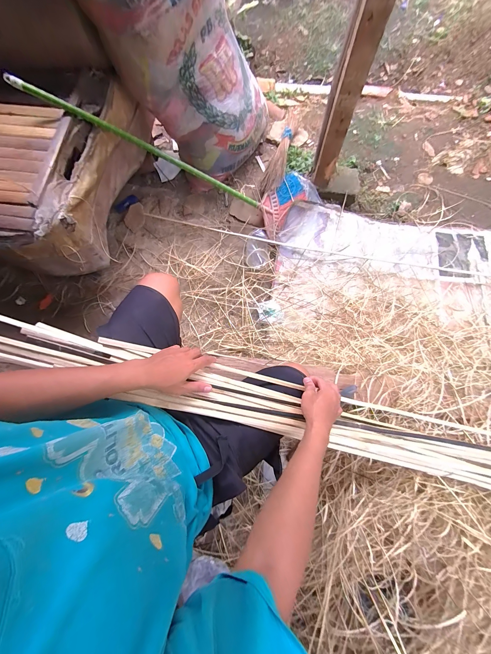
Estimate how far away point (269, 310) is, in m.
0.903
